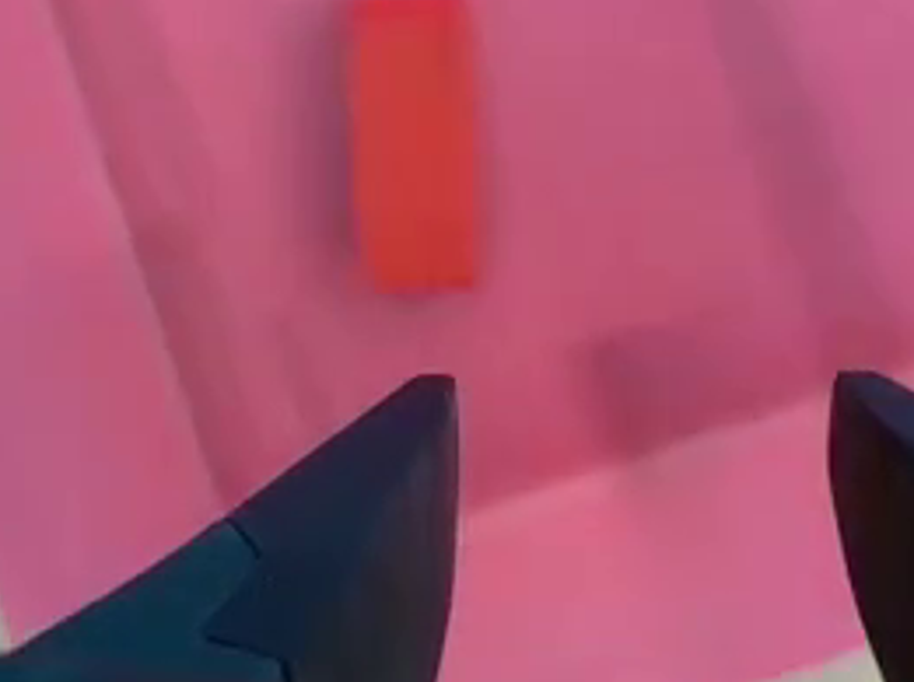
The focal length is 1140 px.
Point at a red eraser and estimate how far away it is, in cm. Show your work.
Pixel: (414, 134)
Endpoints: (349, 142), (478, 138)
Apparent span = √((478 − 349)² + (142 − 138)²) = 129 px
Real span ≈ 2.1 cm
Distance from the camera = focal length × real span / apparent span = 1140 × 2.1 / 129 = 18.6 cm
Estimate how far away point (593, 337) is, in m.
0.207
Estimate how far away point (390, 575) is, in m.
0.076
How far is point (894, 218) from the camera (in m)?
0.212
